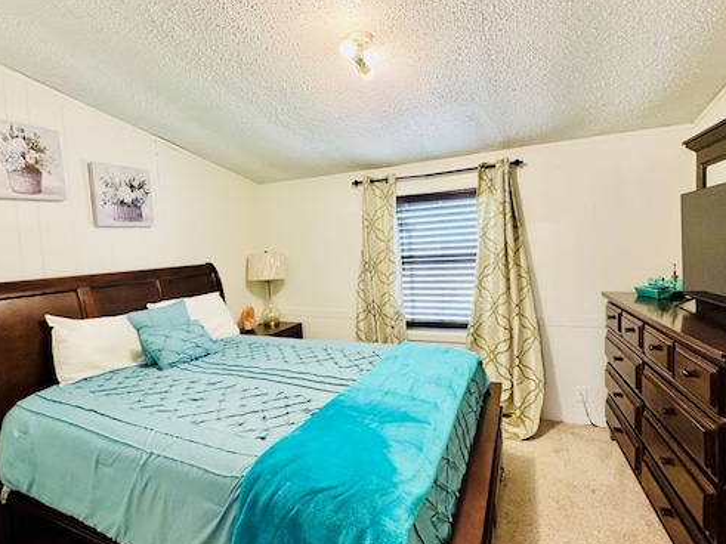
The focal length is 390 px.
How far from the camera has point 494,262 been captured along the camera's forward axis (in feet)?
10.2

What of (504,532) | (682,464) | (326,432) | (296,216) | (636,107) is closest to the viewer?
(326,432)

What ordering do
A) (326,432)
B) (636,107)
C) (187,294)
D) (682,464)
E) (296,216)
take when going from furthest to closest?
(296,216)
(187,294)
(636,107)
(682,464)
(326,432)

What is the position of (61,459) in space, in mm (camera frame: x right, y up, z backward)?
(-1249, -770, -1569)

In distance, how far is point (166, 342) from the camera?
2343mm

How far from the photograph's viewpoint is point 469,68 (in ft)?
7.02

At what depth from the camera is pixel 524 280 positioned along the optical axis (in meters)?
3.06

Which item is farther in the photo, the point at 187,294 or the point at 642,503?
the point at 187,294

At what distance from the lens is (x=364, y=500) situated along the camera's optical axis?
103 centimetres

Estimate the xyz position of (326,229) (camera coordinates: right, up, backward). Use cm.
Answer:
(-38, 42, -387)

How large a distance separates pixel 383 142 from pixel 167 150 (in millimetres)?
1775

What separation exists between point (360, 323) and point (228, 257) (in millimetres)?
1431

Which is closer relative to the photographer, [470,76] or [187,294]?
[470,76]

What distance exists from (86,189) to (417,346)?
2.43 metres

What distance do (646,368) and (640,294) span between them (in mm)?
656

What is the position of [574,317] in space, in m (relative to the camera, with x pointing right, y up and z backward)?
(1.62, -0.34, -3.08)

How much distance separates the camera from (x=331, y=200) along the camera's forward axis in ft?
12.5

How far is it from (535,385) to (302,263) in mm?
2373

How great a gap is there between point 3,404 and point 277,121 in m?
2.31

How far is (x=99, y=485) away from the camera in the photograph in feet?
4.76

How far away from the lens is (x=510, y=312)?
3.07 metres

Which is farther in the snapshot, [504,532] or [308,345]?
[308,345]

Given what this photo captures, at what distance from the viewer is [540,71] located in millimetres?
2157
